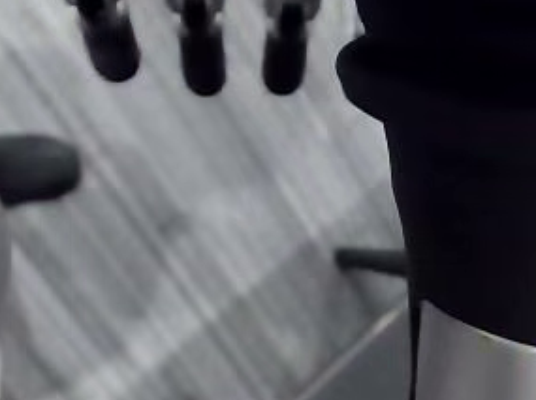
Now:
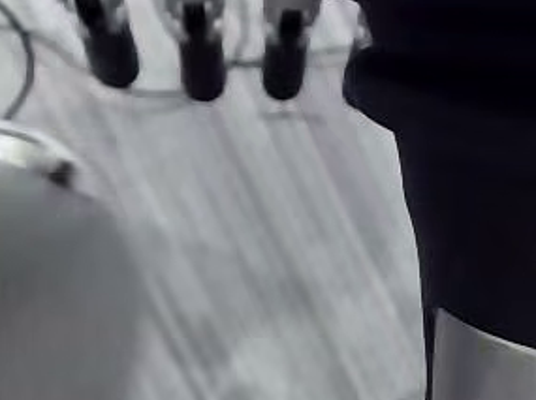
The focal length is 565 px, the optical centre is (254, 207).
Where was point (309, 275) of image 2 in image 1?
[237, 99]
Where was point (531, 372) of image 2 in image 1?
on the gripper
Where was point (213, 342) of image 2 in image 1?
[144, 172]
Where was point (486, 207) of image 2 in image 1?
on the gripper
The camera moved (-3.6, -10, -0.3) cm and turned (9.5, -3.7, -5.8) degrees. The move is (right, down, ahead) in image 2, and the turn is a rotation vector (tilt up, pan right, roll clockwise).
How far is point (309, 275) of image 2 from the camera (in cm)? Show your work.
In image 1: (237, 99)
Lens distortion: small
Corrected for the turn = (237, 99) rotated by (-9.5, 3.7, 5.8) degrees = (280, 194)
Disparity in y = 194 - 275 = -81 px
Pixels from centre = 194 - 207 = -13 px
Depth = (focal length · move down - pixels from centre · move ahead) / disparity = (565 · (-10) - (-13) · (-0.3)) / (-81) = (-5650 - 3.9) / (-81) = -5653.9 / (-81) = 69.8 cm
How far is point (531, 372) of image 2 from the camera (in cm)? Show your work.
In image 1: it moves with the camera, so can't triangulate
Estimated depth ≈ 6.7 cm
